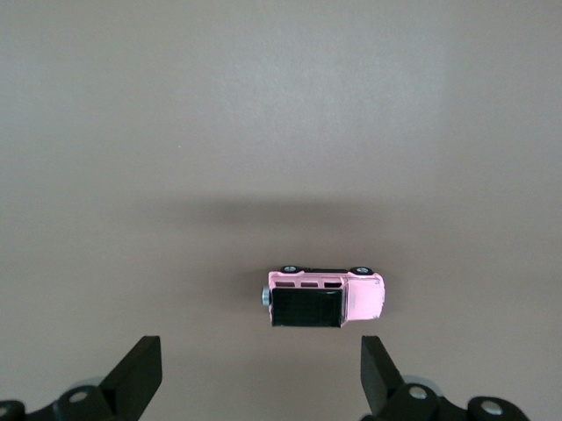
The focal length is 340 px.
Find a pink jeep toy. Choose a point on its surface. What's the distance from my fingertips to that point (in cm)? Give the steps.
Where the fingertips would meet: pixel (262, 342), depth ≈ 16.4 cm
Pink jeep toy: pixel (301, 296), depth ≈ 33.6 cm
Ahead = object depth - fingertip depth = 33.6 - 16.4 = 17.2 cm
Right of the fingertips ≈ 2.8 cm
Down from the fingertips ≈ 1.9 cm
Distance = √(ahead² + right² + down²) = √(17.2² + 2.8² + 1.9²) = 17.5 cm
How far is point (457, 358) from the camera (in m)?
0.394
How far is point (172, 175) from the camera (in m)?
0.357
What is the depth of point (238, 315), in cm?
39.2
